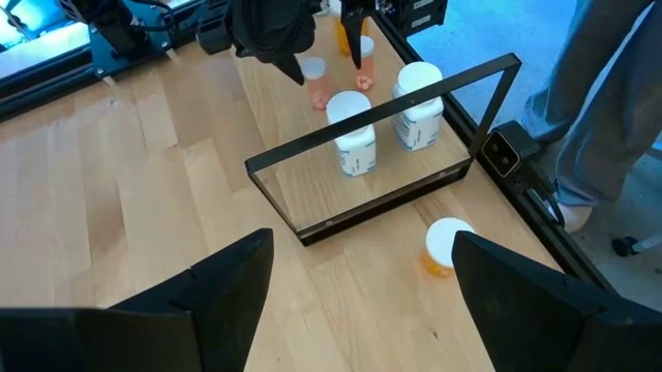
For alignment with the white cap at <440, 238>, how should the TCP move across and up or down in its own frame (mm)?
To line the gripper up with the white cap at <440, 238> in its own frame, it should move 84 millimetres right and 88 millimetres down.
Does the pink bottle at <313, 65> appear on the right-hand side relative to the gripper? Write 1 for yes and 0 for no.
0
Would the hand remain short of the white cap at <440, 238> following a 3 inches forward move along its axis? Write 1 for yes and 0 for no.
1
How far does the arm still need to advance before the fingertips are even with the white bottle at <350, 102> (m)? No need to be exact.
It's 0.21 metres.
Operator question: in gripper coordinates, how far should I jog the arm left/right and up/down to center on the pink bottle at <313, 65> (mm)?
The gripper should go 32 millimetres left and 58 millimetres up.
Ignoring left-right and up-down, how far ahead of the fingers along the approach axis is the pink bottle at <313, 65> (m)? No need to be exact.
Approx. 0.28 metres.
